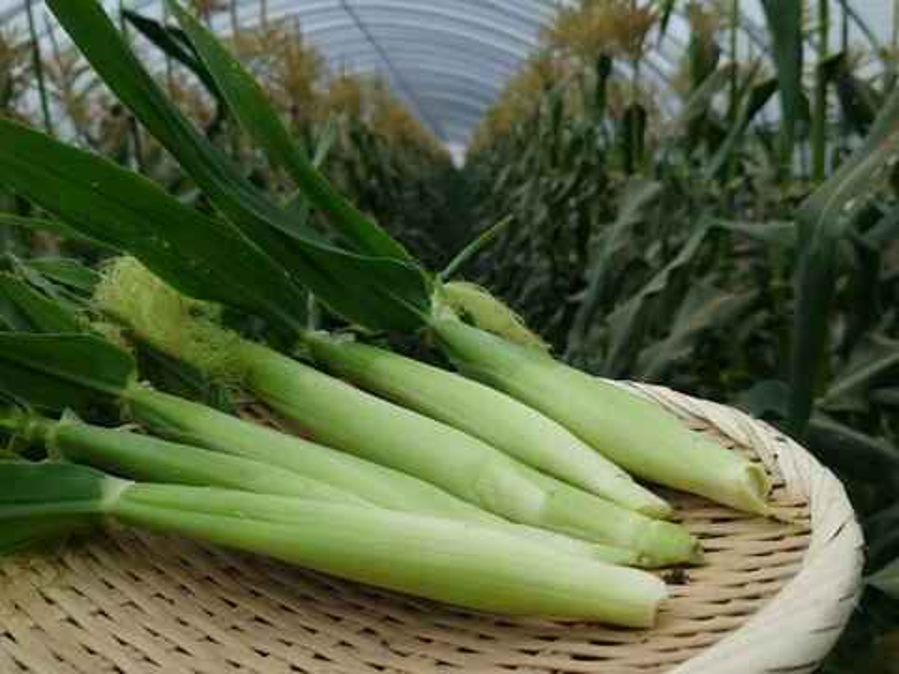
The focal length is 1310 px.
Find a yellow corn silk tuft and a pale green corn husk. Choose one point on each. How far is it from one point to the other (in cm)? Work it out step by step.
Yellow corn silk tuft: at (169, 321), depth ~ 54.5 cm
Pale green corn husk: at (486, 420), depth ~ 50.6 cm
Offset across the image ~ 13.6 cm
Depth offset = 54.5 - 50.6 = 3.9 cm
Straight-line distance = sqrt(offset across the image**2 + depth offset**2) = sqrt(13.6**2 + 3.9**2) = 14.1 cm
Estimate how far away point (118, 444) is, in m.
0.490
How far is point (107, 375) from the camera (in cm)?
52.0
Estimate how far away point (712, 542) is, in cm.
47.2
